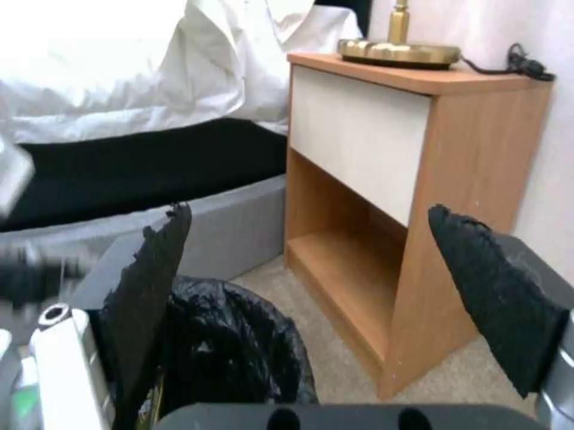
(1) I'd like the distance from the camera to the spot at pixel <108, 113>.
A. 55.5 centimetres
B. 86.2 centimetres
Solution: A.
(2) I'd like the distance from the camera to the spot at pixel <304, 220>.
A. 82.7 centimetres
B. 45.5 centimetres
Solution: A.
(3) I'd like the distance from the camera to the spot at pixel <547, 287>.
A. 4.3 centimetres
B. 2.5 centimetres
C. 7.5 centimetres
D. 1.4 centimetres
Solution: C.
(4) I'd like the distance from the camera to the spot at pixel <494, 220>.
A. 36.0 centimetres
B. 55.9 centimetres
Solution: B.
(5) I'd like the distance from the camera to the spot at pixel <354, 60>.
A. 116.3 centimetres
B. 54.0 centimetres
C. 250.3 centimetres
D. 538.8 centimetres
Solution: B.
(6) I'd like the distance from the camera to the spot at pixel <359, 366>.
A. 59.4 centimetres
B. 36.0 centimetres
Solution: A.
